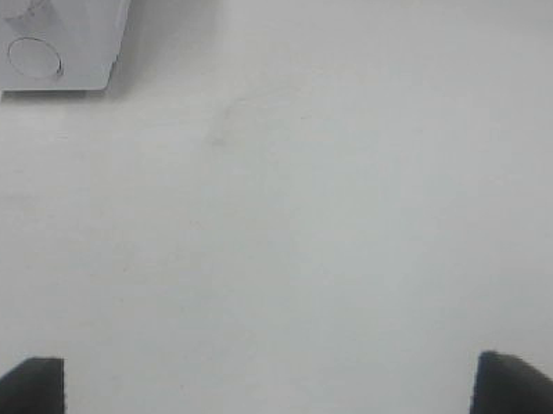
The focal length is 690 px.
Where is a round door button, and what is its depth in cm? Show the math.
Location: (35, 57)
Edge pixels: (9, 58), (60, 58)
Span in the image = 60 - 9 = 51 px
Physical span: about 3.6 cm
Distance from the camera = focal length * physical span / span in the image = 690 * 3.6 / 51 = 48.7 cm
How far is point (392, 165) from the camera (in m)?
0.481
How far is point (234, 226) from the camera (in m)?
0.449
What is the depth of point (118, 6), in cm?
54.4
